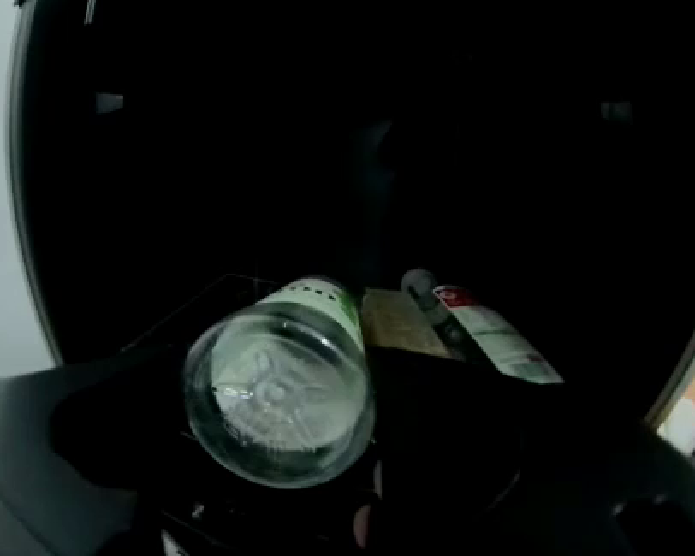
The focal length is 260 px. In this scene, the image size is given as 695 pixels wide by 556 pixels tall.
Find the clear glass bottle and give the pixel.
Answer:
[283, 387]

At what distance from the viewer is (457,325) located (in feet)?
0.57

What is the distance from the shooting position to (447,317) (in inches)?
6.92

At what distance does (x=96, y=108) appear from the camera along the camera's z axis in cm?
9.5

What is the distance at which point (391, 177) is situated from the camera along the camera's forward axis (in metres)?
0.33

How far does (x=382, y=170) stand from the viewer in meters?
0.33

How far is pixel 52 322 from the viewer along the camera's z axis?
0.347ft

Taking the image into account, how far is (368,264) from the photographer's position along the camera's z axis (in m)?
0.38

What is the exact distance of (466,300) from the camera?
19.4 centimetres
